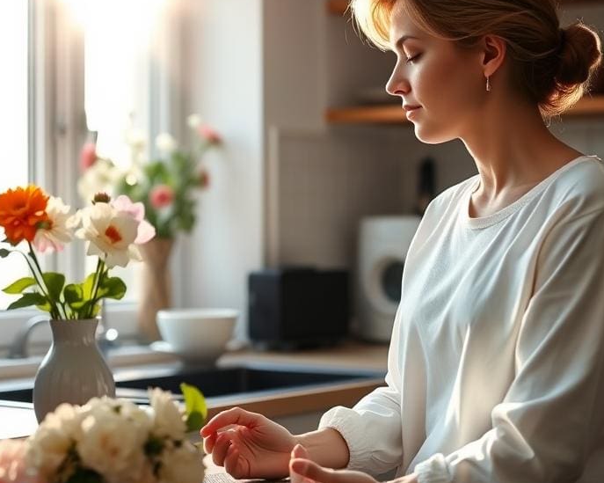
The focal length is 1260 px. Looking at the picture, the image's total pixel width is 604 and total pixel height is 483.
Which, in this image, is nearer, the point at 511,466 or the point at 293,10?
the point at 511,466

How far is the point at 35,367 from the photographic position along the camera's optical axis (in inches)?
119

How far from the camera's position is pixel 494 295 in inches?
61.0

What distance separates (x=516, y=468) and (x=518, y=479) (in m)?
0.01

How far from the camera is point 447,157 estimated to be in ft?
12.9

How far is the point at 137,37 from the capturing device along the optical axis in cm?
362

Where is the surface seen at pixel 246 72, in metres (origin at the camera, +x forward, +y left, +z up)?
(3.57, 0.16, 0.48)

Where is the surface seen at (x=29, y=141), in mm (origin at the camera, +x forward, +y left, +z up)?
(3324, 719, 265)

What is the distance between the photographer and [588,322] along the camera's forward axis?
1.42 metres

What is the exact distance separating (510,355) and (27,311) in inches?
79.4

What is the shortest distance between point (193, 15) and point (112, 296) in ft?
6.33

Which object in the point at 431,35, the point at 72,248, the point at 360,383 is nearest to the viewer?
the point at 431,35

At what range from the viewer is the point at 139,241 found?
1854mm

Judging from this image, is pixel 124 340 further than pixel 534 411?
Yes

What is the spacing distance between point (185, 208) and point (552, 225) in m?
2.08

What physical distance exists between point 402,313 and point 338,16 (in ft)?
7.12

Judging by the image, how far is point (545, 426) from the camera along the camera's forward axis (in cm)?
139

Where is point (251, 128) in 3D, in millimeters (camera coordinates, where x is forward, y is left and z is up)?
(3585, 145, 320)

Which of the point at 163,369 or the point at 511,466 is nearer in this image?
the point at 511,466

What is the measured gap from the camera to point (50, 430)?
116cm

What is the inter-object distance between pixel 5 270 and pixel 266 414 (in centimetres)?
101

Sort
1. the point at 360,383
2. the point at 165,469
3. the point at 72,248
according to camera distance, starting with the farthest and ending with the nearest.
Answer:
1. the point at 72,248
2. the point at 360,383
3. the point at 165,469

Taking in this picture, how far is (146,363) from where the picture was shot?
332 cm
